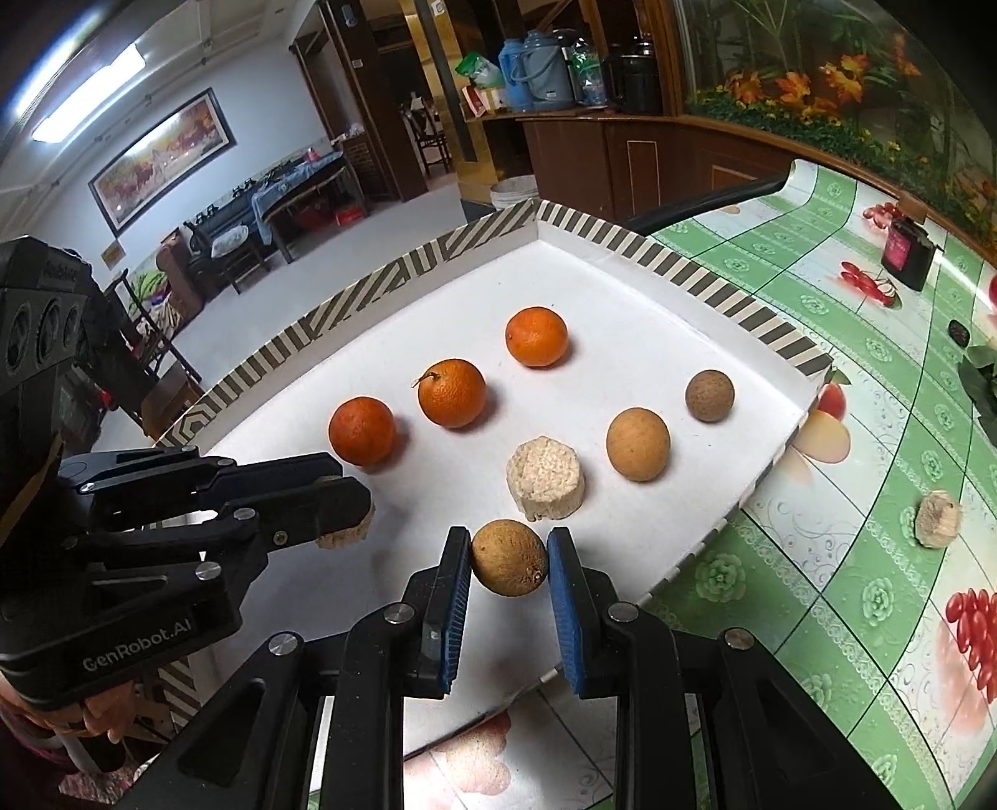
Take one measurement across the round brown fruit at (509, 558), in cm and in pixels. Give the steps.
Real size ≈ 2.4 cm
Edges: (509, 519), (509, 597)
Size in the image = 597 - 519 = 78 px
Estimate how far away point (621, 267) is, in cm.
21.1
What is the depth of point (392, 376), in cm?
20.9
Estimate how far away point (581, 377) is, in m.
0.184
